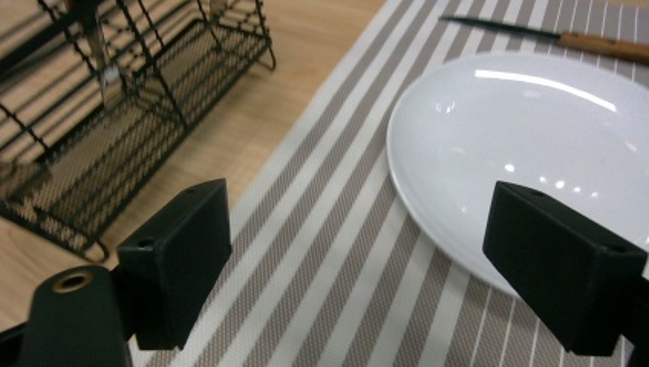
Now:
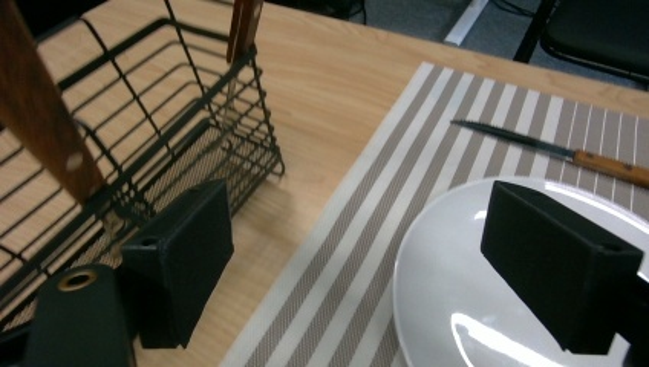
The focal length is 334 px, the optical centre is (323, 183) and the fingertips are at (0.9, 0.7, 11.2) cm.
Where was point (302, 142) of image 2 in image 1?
[291, 42]
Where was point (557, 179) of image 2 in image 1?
[546, 52]
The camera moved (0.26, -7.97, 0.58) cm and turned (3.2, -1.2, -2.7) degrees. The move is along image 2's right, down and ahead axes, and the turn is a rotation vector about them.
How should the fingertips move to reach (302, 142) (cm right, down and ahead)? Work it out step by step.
In image 1: (291, 42)
Lens distortion: small
Corrected for the turn = (291, 42) rotated by (-3.2, 1.2, 2.7) degrees = (305, 63)
Disparity in y = 63 - 142 = -79 px
Pixels from centre = 63 - 183 = -120 px
Depth = (focal length × move down - pixels from centre × move ahead) / disparity = (334 × (-7.97) - (-120) × 0.58) / (-79) = (-2661.98 - (-69.6)) / (-79) = -2592.38 / (-79) = 32.8 cm
Right of the camera = (x - centre x) × depth / focal length = (302 - 323) × 32.8 / 334 = -2.1 cm
Down from the camera = (y - centre y) × depth / focal length = (142 - 183) × 32.8 / 334 = -4.0 cm
Offset = (right, down, depth) - fingertips = (-2.1, -4.0, 32.8) - (0.9, 0.7, 11.2) = (-3.0, -4.7, 21.6) cm
Is that point where the fingertips would close? no
